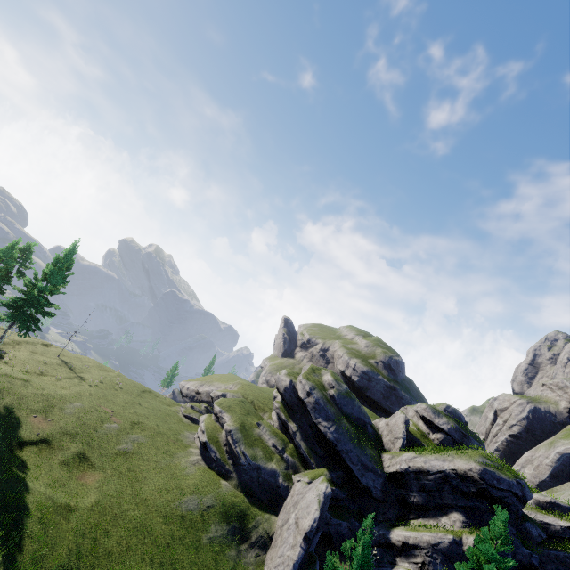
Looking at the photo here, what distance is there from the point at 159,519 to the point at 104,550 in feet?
15.0

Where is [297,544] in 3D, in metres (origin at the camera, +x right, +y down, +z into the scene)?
(0.96, 20.79, 22.83)

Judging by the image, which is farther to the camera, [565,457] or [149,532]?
[565,457]

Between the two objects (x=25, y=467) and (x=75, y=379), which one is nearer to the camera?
(x=25, y=467)

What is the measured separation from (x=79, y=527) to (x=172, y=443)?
13.7m

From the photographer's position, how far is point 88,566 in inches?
730

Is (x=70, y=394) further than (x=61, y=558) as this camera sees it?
Yes

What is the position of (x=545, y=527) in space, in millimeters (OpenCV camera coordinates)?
(24037, 22393, 26297)

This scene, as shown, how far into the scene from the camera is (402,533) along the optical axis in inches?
1004

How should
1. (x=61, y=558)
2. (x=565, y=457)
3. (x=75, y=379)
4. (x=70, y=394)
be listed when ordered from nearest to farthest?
1. (x=61, y=558)
2. (x=70, y=394)
3. (x=75, y=379)
4. (x=565, y=457)

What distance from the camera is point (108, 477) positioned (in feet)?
83.3

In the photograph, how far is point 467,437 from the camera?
35.1 metres

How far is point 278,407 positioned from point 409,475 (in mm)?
17075

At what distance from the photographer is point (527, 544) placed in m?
22.8

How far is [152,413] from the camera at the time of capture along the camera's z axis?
3894 centimetres

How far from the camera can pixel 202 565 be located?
22.2m

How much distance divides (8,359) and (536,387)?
366ft

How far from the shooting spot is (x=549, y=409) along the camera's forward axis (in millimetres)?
55094

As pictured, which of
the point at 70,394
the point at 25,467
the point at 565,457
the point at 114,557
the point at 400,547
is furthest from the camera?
the point at 565,457

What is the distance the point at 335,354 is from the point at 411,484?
124 ft

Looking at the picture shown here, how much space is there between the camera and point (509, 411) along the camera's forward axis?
57531 mm

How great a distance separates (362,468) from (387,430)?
291 inches

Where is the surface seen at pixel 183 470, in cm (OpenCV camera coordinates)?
(-1056, 1939, 2977)
